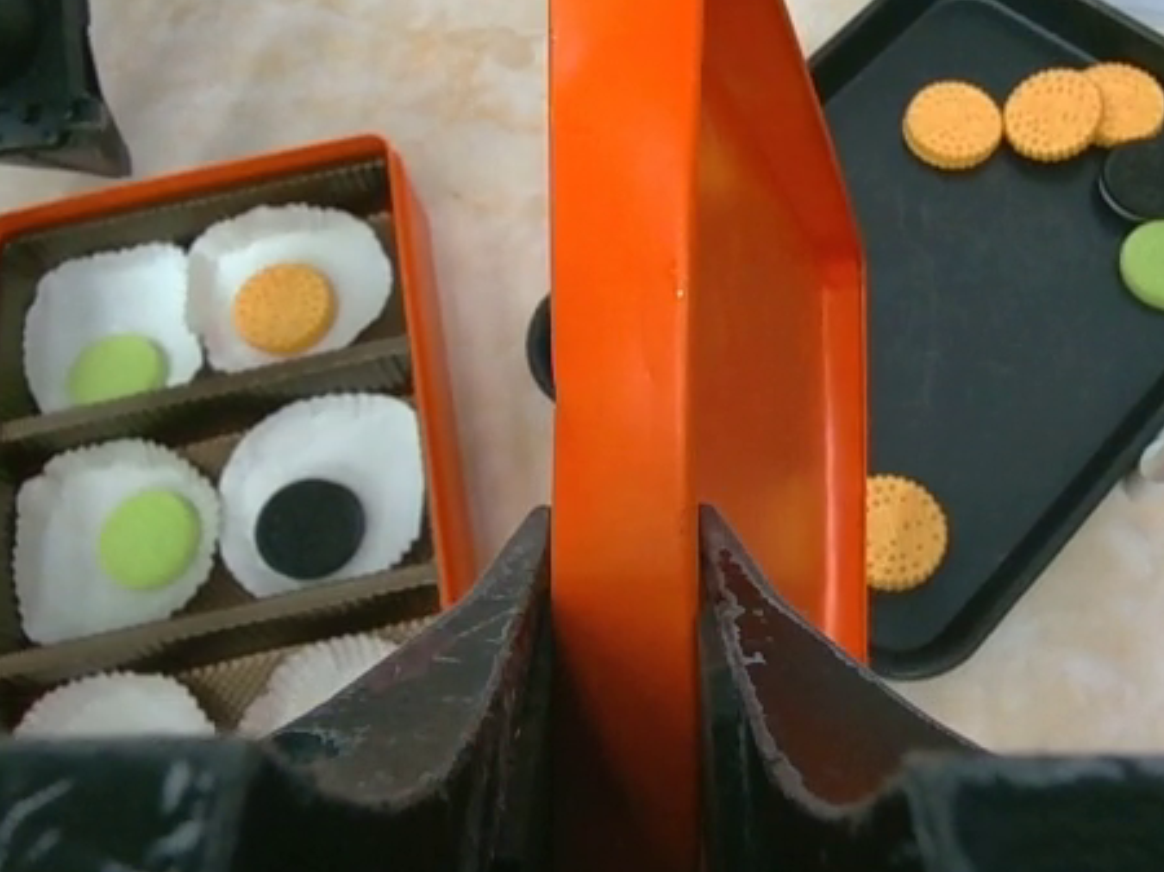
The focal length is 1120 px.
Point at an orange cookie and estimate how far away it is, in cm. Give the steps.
Position in the image: (1051, 109)
Edge pixels: (1002, 116), (1100, 116)
Size in pixels = 1100 - 1002 = 98 px
Actual size ≈ 4.6 cm
Depth = focal length * actual size / size in pixels = 1120 * 4.6 / 98 = 52.6 cm
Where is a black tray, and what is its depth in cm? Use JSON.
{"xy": [1035, 373], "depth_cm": 50.5}
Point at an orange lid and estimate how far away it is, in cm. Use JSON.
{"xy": [655, 392], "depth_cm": 10.9}
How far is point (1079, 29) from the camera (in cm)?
57.7
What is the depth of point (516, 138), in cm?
58.6
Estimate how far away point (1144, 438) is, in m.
0.463
